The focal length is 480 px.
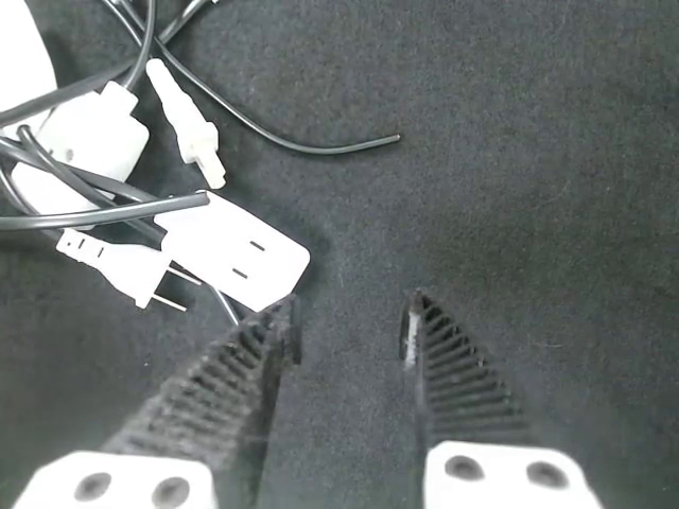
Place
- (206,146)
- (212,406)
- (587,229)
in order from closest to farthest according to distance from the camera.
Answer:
(212,406), (206,146), (587,229)

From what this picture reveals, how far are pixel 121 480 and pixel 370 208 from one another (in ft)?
0.46

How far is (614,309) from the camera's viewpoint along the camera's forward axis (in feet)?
0.65

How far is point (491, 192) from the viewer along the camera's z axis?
19.6cm

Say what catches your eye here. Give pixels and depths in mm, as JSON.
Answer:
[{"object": "two-prong plug", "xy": [118, 265], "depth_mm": 180}]

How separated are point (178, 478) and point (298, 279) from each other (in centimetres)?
12.5

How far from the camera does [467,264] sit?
197 millimetres

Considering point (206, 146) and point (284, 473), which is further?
point (284, 473)

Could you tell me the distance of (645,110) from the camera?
0.20 meters

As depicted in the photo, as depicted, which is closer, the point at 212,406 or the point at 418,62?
the point at 212,406

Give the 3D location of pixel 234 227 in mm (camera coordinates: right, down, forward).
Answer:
(-36, -7, 176)

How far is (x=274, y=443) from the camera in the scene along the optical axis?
19.9 centimetres

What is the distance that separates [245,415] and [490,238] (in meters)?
0.14

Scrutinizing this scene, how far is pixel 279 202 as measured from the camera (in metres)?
0.20

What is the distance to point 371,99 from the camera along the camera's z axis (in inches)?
7.64

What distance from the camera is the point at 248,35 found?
192mm

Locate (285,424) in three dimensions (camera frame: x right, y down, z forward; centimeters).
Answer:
(-2.0, 7.3, 19.9)

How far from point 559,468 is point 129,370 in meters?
0.17
